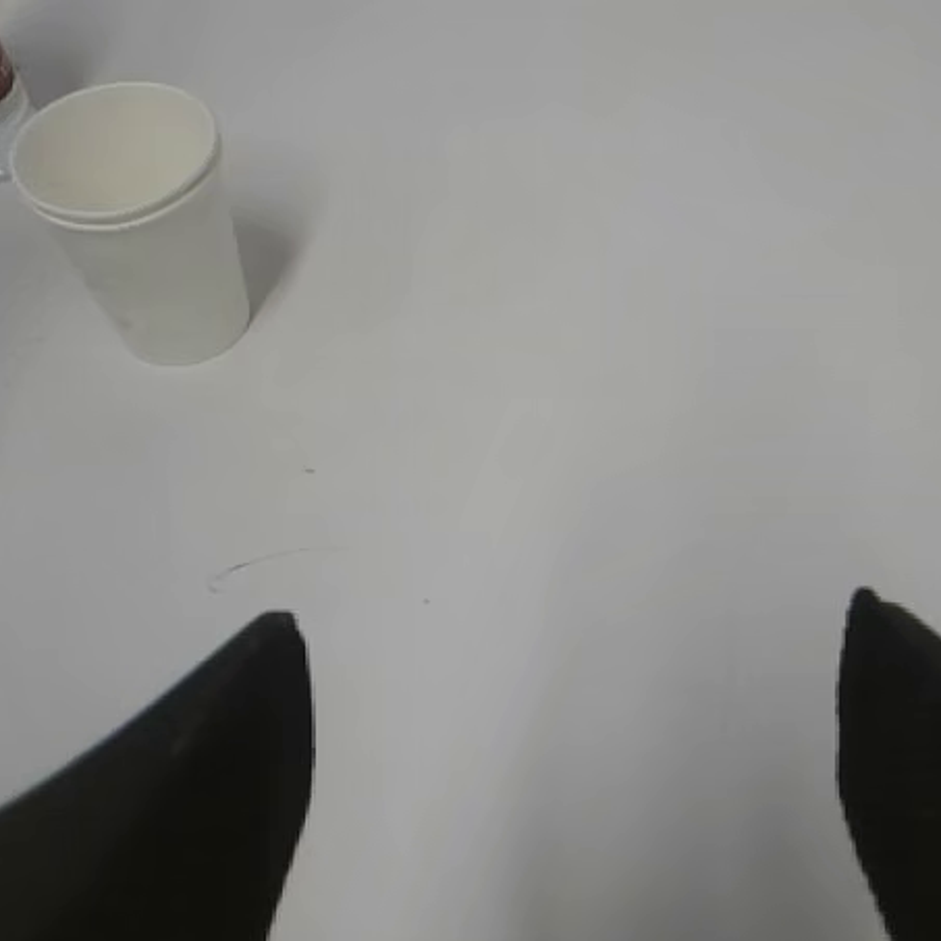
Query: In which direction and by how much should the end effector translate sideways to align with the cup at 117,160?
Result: Left: 17 cm
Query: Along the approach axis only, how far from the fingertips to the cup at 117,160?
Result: About 30 cm
